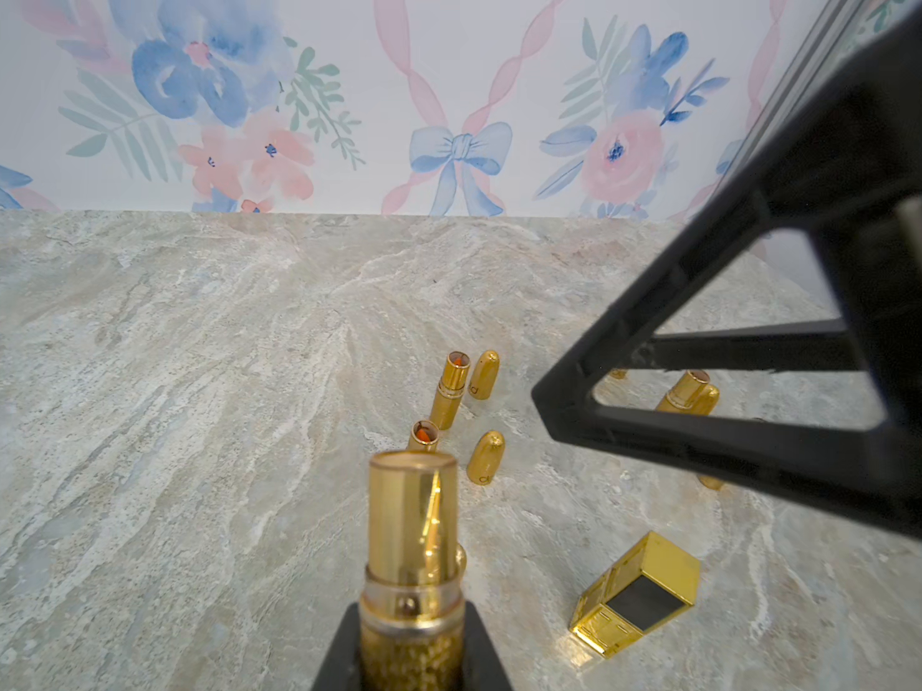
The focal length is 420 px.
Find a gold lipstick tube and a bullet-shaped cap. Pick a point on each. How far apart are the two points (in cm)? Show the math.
Gold lipstick tube: at (409, 605), depth: about 7.0 cm
Bullet-shaped cap: at (489, 453), depth: about 27.3 cm
Offset in the image plane: about 5.1 cm
Depth offset = 27.3 - 7.0 = 20.3 cm
Total distance = sqrt(offset in the image plane^2 + depth offset^2) = sqrt(5.1^2 + 20.3^2) = 20.9 cm
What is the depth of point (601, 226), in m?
0.634
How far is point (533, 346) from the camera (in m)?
0.409
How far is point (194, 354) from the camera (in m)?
0.331
